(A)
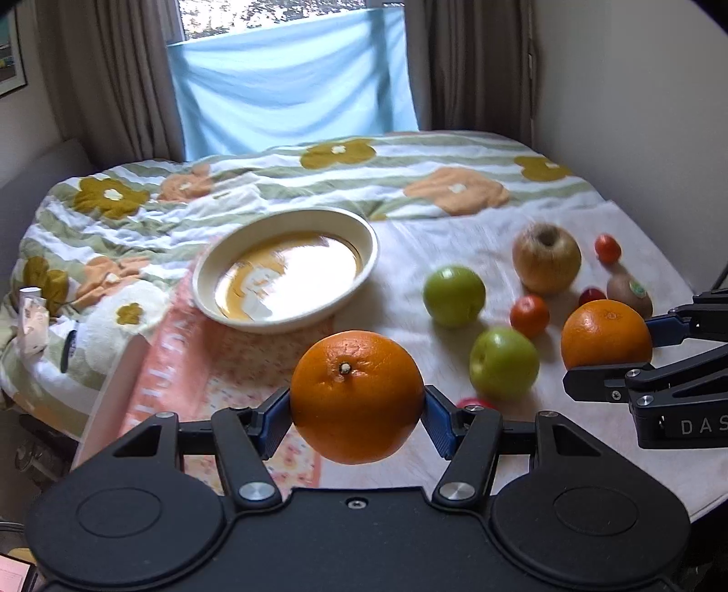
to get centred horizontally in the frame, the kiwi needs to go left.
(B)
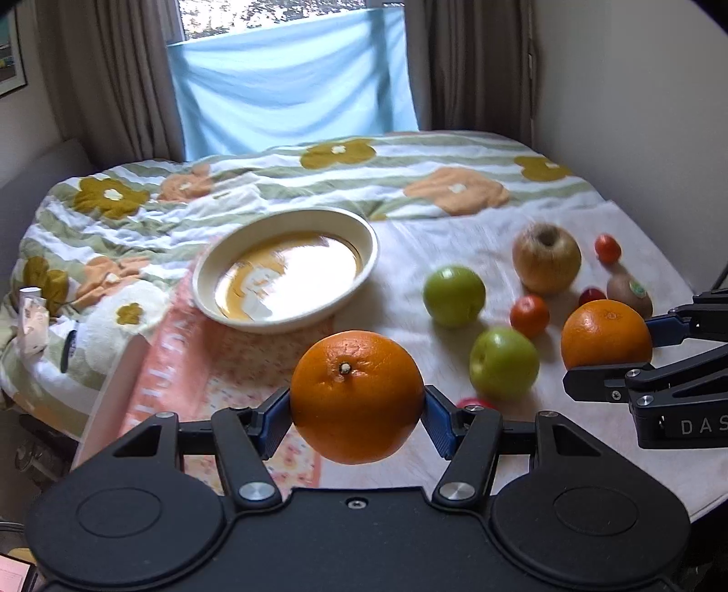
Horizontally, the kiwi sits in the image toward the right.
